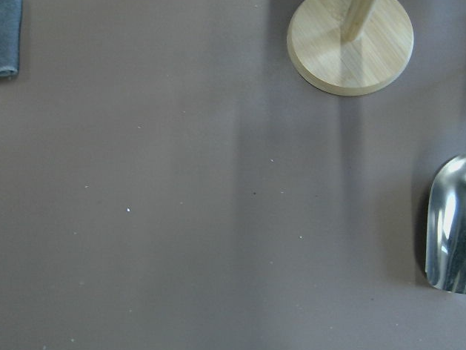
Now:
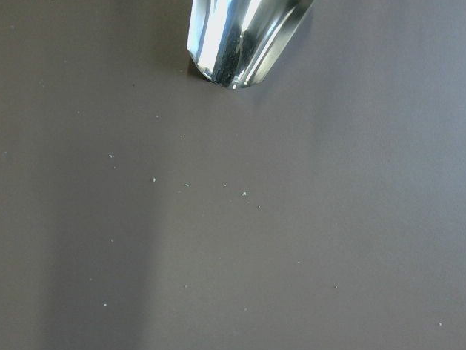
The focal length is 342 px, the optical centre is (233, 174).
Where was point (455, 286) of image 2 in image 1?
out of view
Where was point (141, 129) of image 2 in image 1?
[386, 336]
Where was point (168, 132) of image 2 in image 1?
[409, 337]
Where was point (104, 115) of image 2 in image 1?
[353, 327]
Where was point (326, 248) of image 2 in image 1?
out of view
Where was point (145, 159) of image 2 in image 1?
out of view
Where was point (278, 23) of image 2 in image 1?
out of view
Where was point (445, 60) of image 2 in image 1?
out of view
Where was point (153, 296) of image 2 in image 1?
out of view
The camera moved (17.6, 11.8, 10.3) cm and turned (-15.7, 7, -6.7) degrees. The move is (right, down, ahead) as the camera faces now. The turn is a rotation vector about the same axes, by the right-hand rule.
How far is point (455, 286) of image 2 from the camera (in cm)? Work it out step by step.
In image 1: out of view, so can't triangulate
Depth by eye ≈ 32.4 cm
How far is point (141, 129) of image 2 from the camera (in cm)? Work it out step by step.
In image 1: (386, 336)
Lens distortion: small
Corrected for the turn = (386, 336) rotated by (15.7, -7, 6.7) degrees = (315, 240)
Parallax in x = 315 − 141 = 174 px
Pixels from centre = 315 − 233 = 82 px
Depth = (focal length × move right − pixels from centre × move ahead) / parallax = (342 × 17.6 − 82 × 10.3) / 174 = (6019.2 − 844.6) / 174 = 5174.6 / 174 = 29.7 cm
